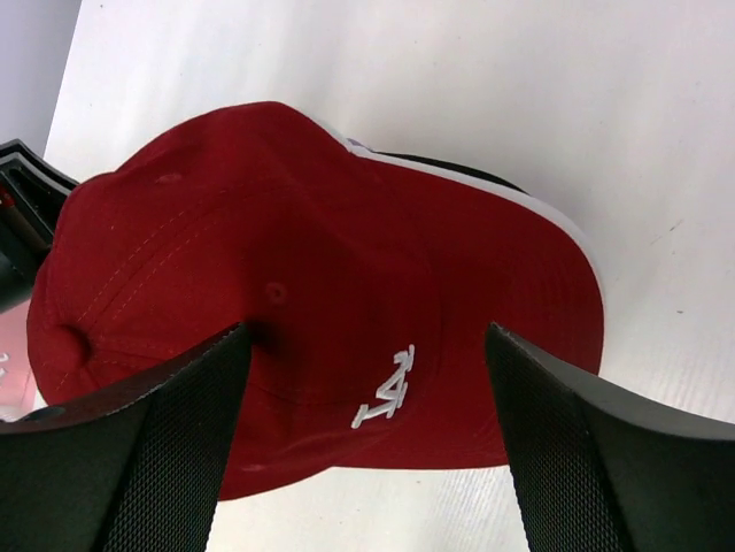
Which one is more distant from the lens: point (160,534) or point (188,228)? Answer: point (188,228)
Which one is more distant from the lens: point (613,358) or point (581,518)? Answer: point (613,358)
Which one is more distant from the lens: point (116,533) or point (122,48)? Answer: point (122,48)
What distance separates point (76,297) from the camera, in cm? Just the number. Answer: 16.2
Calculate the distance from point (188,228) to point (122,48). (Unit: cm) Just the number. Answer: 57.7
